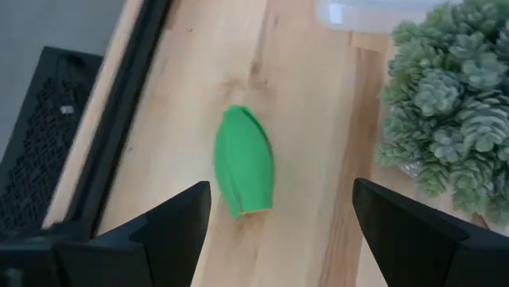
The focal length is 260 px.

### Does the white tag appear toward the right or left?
right

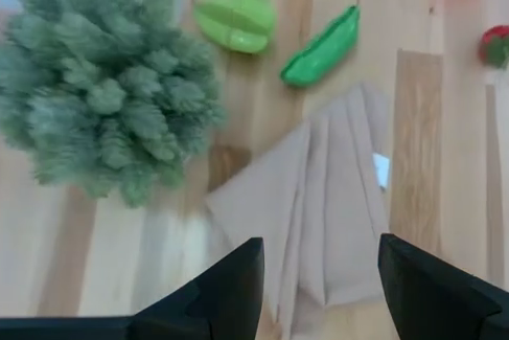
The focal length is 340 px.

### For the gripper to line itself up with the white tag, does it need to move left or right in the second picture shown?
right

